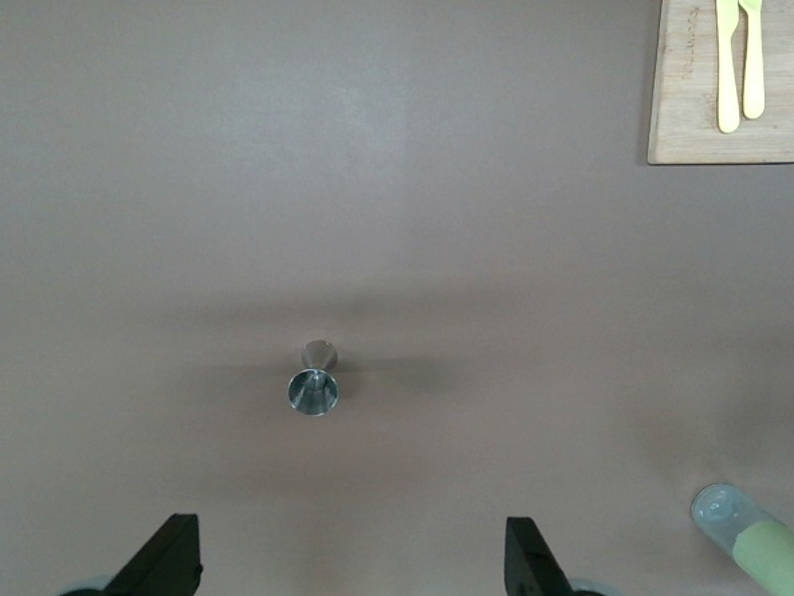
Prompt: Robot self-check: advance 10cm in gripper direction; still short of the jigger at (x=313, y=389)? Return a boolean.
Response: true

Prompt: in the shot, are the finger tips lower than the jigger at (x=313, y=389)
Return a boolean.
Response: true

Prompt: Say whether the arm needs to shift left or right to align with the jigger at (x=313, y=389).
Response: left

